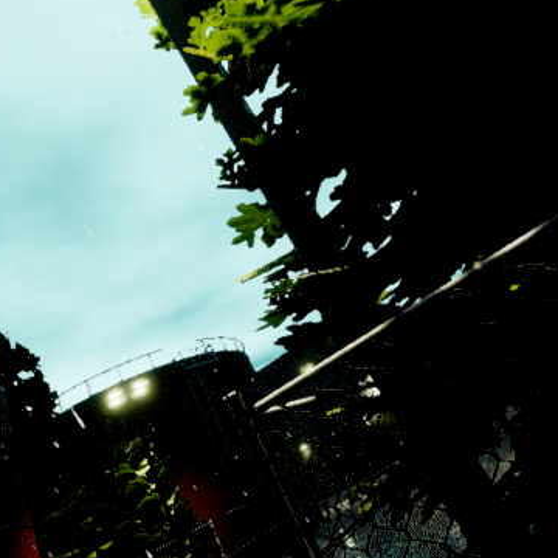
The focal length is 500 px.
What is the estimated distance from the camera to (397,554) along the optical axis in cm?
1645

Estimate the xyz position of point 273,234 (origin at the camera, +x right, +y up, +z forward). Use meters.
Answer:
(-0.05, 0.32, 3.52)

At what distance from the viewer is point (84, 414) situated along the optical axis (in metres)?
30.8

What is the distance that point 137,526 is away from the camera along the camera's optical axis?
2513 centimetres

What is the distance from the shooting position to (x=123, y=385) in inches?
1234

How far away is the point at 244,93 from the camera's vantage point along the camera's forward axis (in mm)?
3391

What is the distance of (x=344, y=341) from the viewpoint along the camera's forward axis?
202 ft

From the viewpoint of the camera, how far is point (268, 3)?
254 cm

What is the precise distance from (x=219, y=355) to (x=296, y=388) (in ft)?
113

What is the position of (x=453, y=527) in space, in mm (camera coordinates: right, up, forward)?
(4922, -7041, 16010)

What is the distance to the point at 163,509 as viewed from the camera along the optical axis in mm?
25500

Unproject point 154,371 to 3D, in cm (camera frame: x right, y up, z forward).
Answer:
(-810, -577, 3218)

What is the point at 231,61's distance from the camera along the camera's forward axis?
9.17ft
